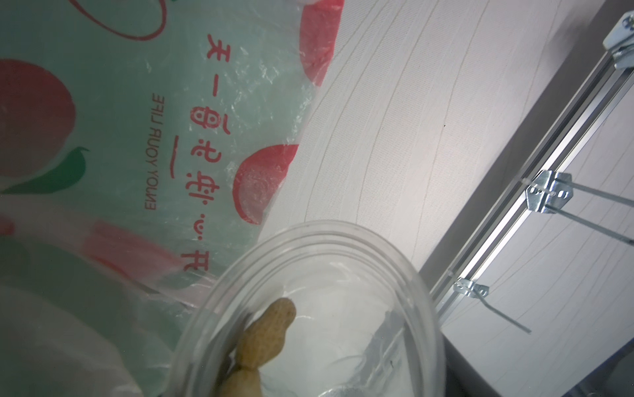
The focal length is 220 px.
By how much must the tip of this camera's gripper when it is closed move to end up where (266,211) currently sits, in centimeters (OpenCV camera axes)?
(-4.1, -3.9, 5.9)

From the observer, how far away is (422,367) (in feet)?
0.262

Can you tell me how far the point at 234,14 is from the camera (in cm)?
11.0

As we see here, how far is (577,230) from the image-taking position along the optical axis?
0.371m

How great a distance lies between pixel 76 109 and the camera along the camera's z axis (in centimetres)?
11.3

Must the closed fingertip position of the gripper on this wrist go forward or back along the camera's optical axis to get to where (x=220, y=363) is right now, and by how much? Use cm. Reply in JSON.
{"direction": "back", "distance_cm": 2.6}

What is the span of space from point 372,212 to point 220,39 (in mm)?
352

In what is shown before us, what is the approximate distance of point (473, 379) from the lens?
2.38 inches

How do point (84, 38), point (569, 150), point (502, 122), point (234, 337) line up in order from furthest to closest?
1. point (502, 122)
2. point (569, 150)
3. point (84, 38)
4. point (234, 337)

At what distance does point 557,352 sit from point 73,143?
29.38 inches

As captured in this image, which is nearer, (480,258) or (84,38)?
(84,38)

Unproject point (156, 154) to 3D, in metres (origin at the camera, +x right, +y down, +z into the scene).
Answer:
(-0.097, -0.021, 0.128)

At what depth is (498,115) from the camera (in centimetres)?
35.3

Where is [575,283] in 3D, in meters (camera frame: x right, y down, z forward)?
(0.448, 0.151, 0.398)

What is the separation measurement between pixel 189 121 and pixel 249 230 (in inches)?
2.83

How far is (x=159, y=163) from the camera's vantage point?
0.129m

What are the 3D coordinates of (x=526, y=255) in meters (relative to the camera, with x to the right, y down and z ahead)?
(0.351, 0.101, 0.388)

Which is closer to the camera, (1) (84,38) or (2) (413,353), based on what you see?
(2) (413,353)

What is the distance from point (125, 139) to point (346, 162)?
0.318m

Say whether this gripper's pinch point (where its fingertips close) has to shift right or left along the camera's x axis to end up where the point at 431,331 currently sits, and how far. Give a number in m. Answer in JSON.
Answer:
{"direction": "right", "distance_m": 0.036}

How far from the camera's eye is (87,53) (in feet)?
0.359

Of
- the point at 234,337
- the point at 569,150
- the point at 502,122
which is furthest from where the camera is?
the point at 502,122

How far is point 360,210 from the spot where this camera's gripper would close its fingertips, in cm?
33.3

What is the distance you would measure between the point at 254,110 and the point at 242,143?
2.0cm

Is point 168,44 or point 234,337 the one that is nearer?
point 234,337

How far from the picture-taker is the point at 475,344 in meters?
0.444

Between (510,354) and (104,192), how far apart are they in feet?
2.176
